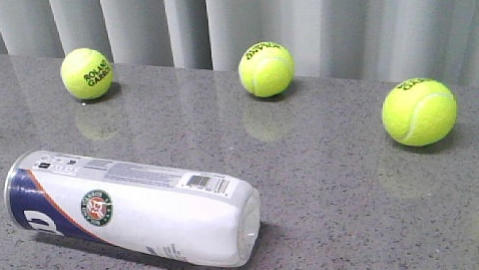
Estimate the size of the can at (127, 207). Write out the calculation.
True span ≈ 21.4 cm
Endpoints: (5, 192), (259, 225)
Span in the image = sqrt((259 - 5)^2 + (225 - 192)^2) = 256 px
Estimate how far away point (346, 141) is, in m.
0.53
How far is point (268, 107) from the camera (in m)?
0.61
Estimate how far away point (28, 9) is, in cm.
83.7
